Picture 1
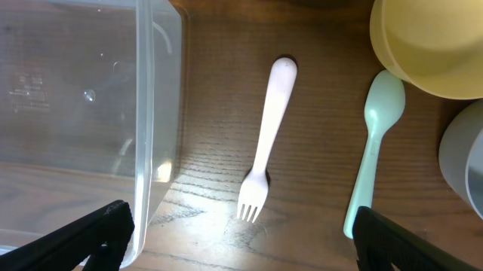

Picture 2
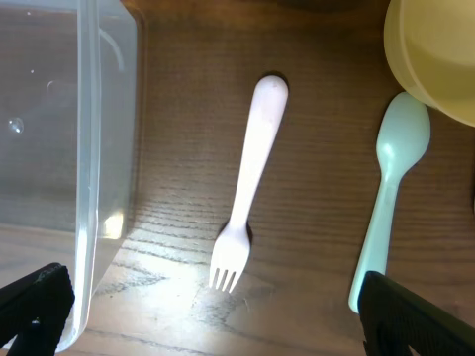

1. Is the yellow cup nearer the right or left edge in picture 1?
right
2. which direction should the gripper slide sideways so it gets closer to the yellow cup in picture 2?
right
